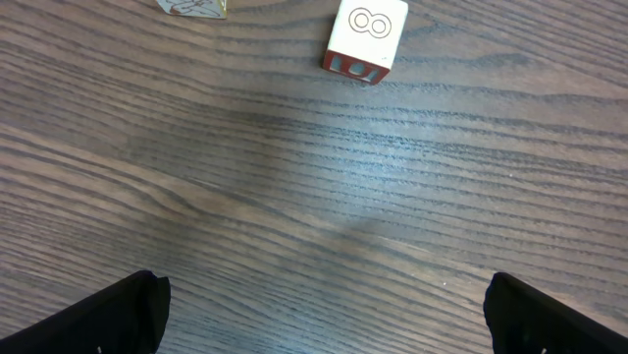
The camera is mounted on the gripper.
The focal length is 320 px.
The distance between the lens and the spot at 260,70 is 16.8 cm.
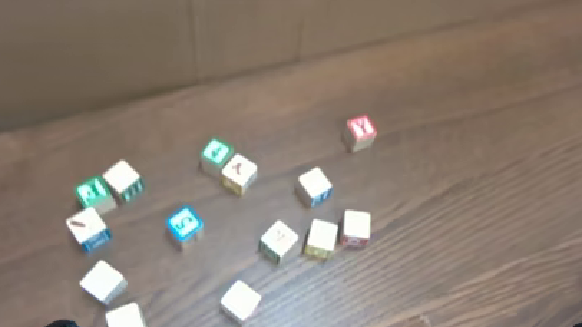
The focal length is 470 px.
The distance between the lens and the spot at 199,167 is 57.8 cm.
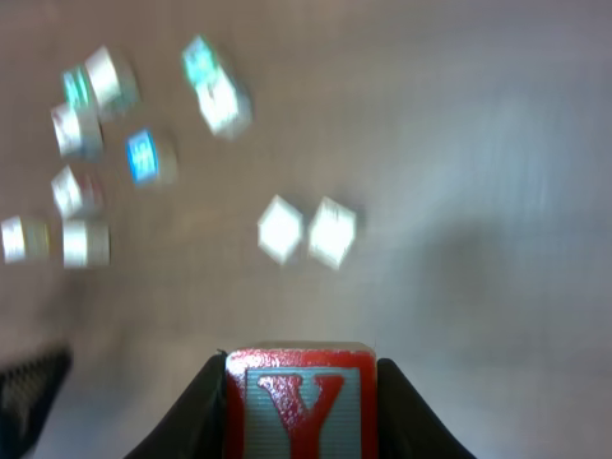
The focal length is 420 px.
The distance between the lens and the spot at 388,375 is 8.3 cm.
